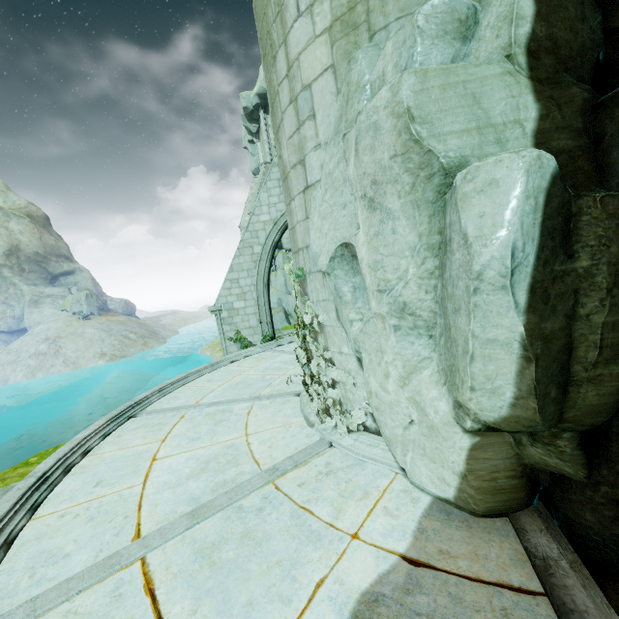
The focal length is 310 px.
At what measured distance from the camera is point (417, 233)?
2451mm

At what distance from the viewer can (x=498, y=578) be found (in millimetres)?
2270

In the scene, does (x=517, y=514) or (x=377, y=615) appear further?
(x=517, y=514)

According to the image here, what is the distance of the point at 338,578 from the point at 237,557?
95 centimetres

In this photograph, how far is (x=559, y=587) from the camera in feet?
6.95

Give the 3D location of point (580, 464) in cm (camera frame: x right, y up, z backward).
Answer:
(206, -118, -235)

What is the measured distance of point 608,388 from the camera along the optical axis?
2.04 meters

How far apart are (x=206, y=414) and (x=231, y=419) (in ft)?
2.43

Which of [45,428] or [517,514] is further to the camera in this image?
[45,428]

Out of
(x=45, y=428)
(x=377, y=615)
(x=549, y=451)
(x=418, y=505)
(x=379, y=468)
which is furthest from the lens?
(x=45, y=428)

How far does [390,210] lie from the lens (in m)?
2.57

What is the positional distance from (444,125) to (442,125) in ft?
0.05

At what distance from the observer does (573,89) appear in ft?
6.91

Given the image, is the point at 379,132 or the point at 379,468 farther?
the point at 379,468

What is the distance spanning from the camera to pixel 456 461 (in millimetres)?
2812

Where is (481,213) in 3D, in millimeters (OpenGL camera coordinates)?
(1040, 583, -1875)

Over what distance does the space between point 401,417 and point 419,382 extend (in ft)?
1.72

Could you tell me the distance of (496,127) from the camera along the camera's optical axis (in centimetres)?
217

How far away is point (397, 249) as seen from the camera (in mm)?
2619

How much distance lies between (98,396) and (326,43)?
44.6m

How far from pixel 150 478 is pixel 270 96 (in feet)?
19.6

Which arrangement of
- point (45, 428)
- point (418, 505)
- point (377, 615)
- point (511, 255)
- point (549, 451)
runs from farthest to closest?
point (45, 428) → point (418, 505) → point (549, 451) → point (377, 615) → point (511, 255)

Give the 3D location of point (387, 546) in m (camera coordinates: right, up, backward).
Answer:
(0.67, -2.05, -2.67)
